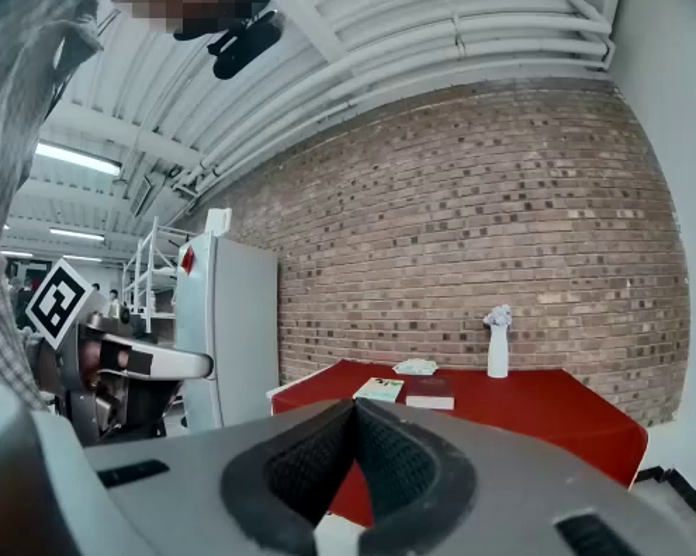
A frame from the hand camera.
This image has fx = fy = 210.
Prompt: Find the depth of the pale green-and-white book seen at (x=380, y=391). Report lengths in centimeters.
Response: About 72.4 centimeters.

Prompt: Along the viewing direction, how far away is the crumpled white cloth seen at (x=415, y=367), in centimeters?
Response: About 91.8 centimeters.

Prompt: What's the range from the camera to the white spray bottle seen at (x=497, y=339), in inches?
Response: About 31.2 inches.

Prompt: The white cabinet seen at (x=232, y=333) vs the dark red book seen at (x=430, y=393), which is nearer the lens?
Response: The dark red book.

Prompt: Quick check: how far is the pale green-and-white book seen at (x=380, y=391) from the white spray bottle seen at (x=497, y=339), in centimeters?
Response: About 56.6 centimeters.

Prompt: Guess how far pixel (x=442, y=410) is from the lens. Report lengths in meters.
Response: About 0.551 meters.

